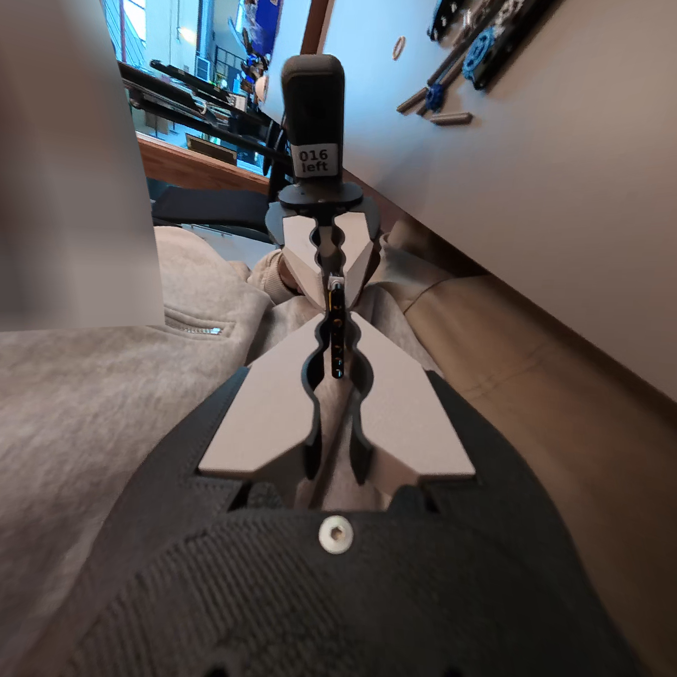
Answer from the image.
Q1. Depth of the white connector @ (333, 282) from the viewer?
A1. Roughly 0.155 m from the viewpoint.

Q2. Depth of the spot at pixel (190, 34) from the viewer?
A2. Roughly 4.180 m from the viewpoint.

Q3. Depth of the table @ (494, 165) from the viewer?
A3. Roughly 0.146 m from the viewpoint.

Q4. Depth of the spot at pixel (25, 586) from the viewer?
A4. Roughly 0.117 m from the viewpoint.

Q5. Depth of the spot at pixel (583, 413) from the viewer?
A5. Roughly 0.134 m from the viewpoint.

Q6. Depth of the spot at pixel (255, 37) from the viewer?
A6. Roughly 1.489 m from the viewpoint.

